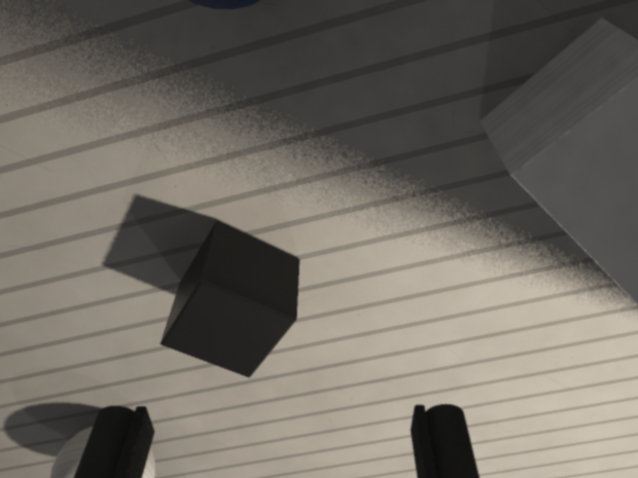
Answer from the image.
(1) Before grasping the box located at [630, 169], should you move the gripper right? Reply YES or NO.
Solution: YES.
(2) Estimate the left/right move needed to align the gripper with the block located at [234, 301].
Solution: 3.2 centimetres to the left.
(3) Is the box located at [630, 169] still farther away than 19 centimetres along the line the tool tip is pointing? Reply YES or NO.
Solution: NO.
(4) How far to the side of the end effector does point [537, 180] lie?
Solution: 9.5 centimetres to the right.
(5) Work out how far the gripper fingertips are from point [47, 139].
Solution: About 20.0 centimetres.
